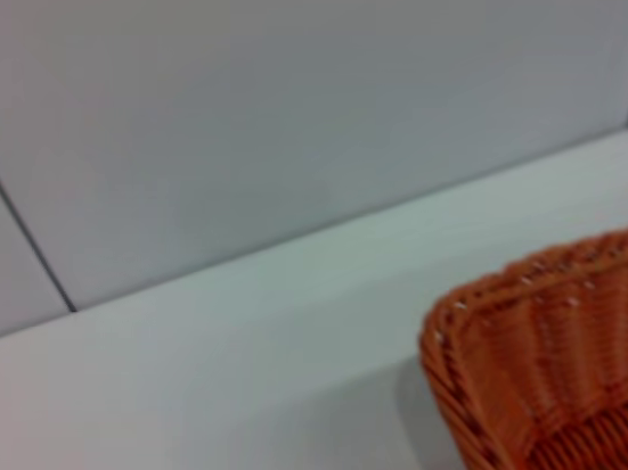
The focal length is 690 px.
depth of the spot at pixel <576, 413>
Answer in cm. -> The camera is 35.6 cm from the spot at pixel <576, 413>.
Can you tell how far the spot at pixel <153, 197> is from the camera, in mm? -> The camera is 406 mm from the spot at pixel <153, 197>.
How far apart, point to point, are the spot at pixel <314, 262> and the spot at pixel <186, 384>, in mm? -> Somewhere around 115 mm.
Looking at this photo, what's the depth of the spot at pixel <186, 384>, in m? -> Approximately 0.403 m.
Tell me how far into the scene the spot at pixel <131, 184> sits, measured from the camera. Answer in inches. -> Estimated at 15.6 in.
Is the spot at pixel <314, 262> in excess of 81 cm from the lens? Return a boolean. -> false
